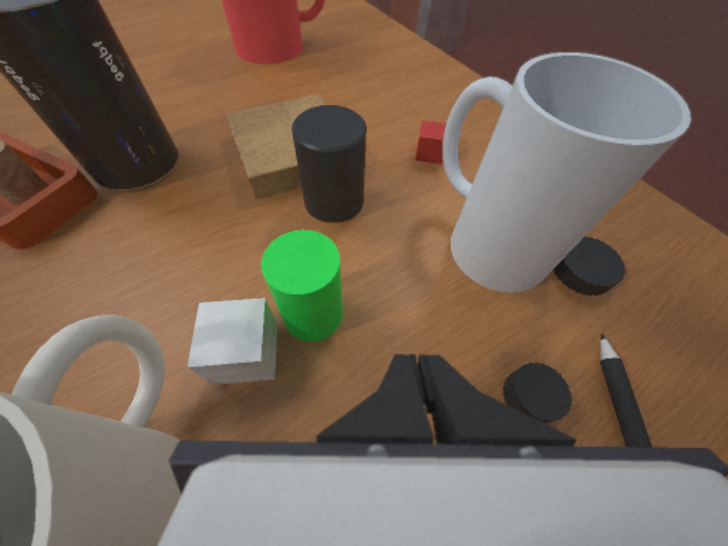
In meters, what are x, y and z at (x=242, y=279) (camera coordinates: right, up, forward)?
(-0.081, -0.004, 0.217)

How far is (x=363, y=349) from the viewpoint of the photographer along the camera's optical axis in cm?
19.4

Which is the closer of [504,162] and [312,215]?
[504,162]

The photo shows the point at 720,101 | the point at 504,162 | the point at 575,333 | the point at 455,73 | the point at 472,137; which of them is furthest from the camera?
the point at 720,101

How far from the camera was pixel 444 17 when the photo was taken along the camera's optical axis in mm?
1520

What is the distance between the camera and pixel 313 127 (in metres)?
0.200

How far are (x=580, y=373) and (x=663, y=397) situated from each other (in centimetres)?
4.5

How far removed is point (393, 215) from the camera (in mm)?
251

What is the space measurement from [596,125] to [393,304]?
0.149 metres

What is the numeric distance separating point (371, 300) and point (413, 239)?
59 millimetres

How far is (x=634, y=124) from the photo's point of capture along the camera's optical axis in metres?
0.159

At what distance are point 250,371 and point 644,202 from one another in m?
0.322

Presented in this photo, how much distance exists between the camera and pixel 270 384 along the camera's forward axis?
0.597ft

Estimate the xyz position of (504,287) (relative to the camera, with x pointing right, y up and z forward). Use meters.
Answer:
(0.091, -0.010, 0.214)

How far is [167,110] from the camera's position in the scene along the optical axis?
0.314 metres

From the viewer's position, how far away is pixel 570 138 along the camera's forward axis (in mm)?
127

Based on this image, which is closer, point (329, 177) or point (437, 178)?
point (329, 177)

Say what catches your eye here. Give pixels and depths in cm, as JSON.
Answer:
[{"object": "cube", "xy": [233, 341], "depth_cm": 16.0}, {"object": "cap", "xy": [538, 393], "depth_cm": 16.9}, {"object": "pen", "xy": [623, 397], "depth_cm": 17.4}, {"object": "mug", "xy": [555, 161], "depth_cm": 13.6}, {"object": "cylinder", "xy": [330, 161], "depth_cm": 19.6}]
